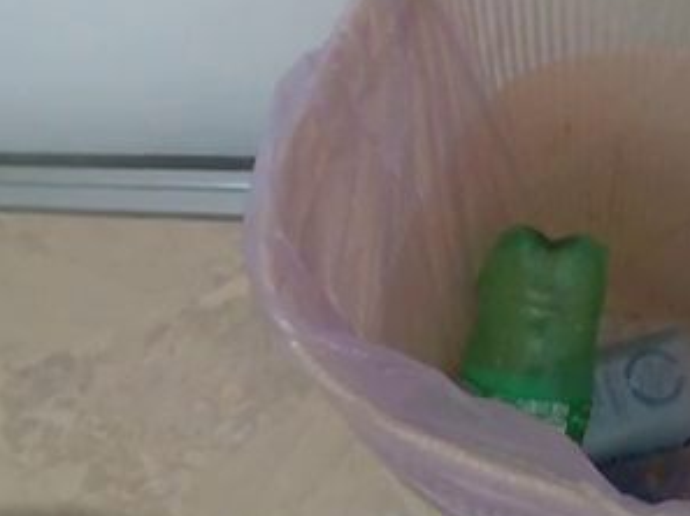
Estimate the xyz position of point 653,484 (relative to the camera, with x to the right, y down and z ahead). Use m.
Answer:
(0.154, 0.114, 0.466)

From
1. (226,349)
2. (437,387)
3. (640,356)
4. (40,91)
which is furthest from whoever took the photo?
(40,91)

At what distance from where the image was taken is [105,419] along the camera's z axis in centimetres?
57.4

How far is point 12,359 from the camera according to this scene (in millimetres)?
615

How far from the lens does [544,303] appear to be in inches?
16.54

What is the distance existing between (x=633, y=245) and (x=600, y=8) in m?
0.16

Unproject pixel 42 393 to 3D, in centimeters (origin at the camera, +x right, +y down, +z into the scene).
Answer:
(-20.1, 9.0, 59.4)

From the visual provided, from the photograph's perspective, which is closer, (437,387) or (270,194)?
(437,387)

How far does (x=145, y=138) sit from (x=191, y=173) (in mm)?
100

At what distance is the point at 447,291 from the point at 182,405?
232 mm

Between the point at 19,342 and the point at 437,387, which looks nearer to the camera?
the point at 437,387

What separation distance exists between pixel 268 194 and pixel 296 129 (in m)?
0.03

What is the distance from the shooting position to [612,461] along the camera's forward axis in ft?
1.49

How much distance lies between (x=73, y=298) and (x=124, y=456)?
0.14 meters

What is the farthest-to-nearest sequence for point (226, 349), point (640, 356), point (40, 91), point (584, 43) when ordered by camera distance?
point (40, 91) → point (226, 349) → point (640, 356) → point (584, 43)

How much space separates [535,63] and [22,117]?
20.53 inches

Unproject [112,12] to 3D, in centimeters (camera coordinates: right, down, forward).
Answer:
(-16.5, -17.3, 64.1)

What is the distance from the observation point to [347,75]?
28.2 centimetres

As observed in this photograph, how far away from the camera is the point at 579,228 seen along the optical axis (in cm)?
48.8

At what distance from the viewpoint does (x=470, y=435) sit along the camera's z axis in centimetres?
19.8

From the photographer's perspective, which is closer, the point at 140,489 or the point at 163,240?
the point at 140,489

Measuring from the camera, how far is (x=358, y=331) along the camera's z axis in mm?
302

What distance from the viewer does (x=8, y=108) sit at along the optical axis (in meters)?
0.77
